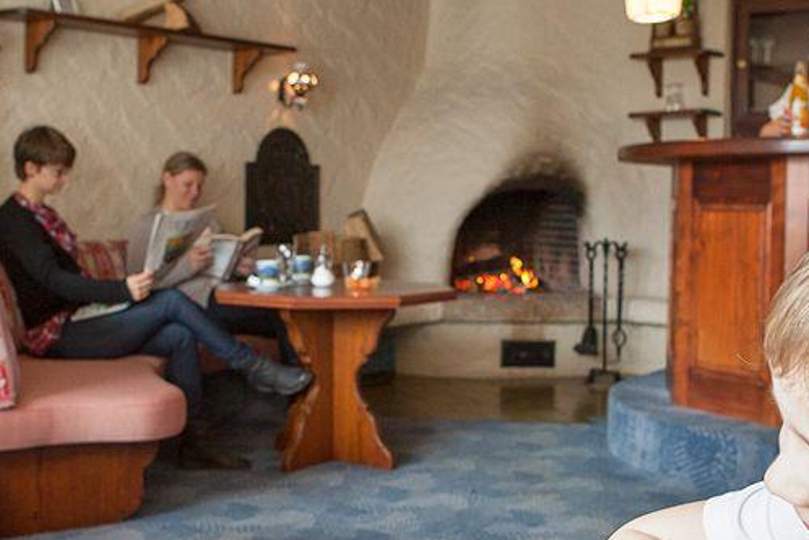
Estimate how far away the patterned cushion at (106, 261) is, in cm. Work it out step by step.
Endpoints: (79, 258), (127, 258)
Real span ≈ 22.1 cm
Apparent span = 127 - 79 = 48 px
Focal length ≈ 1170 px
Distance = focal length · real span / apparent span = 1170 · 22.1 / 48 = 538.7 cm
